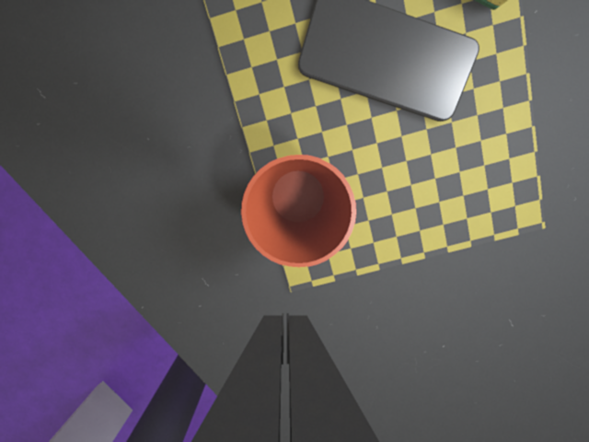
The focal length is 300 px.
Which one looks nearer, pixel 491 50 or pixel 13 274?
pixel 491 50

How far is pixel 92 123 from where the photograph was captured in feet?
0.946

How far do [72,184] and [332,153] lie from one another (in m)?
0.260

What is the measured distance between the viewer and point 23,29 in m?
0.272

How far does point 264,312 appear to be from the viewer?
0.329 meters

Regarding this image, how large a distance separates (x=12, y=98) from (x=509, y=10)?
45.9cm

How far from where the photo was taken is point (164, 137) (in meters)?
0.291

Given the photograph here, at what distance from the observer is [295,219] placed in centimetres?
30.0

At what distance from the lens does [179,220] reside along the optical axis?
308mm

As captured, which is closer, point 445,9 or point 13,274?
point 445,9

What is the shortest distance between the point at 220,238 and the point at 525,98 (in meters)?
0.320

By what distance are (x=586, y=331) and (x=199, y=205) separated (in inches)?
17.33

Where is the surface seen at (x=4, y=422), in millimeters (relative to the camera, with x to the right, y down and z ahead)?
(-1385, 959, 1439)

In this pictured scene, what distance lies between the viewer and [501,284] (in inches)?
12.61

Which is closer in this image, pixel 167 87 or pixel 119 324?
pixel 167 87

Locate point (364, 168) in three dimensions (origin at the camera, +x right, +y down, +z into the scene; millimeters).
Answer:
(68, -51, 293)

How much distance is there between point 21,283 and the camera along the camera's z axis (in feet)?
4.224
